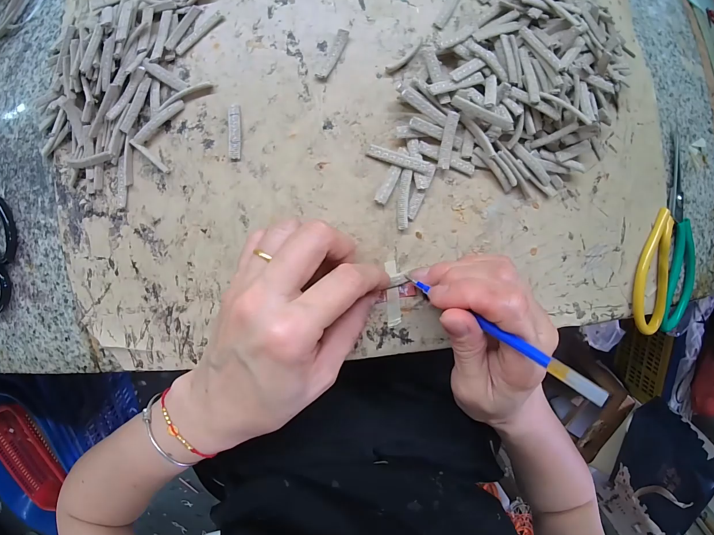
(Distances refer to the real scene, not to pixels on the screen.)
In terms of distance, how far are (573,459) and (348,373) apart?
0.732 ft

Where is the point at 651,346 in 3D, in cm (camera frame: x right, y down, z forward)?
(99.1, 23.9, 85.7)

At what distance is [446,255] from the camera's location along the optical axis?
20.9 centimetres

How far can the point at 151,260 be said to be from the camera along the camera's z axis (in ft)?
0.63

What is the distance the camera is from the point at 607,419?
569mm

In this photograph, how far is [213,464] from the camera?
0.875 feet

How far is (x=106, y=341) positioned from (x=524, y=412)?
29.0 cm

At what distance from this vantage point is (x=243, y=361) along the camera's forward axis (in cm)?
14.6

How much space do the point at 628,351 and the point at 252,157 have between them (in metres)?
1.36

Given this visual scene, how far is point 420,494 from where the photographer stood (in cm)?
21.1

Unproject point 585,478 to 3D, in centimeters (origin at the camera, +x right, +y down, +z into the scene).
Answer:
(21.9, 19.3, 23.7)

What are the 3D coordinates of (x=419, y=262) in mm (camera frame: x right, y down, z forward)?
(37, -3, 208)

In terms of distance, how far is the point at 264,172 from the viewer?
189 millimetres

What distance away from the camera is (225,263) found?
19.6 cm

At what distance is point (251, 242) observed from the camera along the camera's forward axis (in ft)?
0.57

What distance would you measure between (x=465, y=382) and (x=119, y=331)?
21.9 centimetres
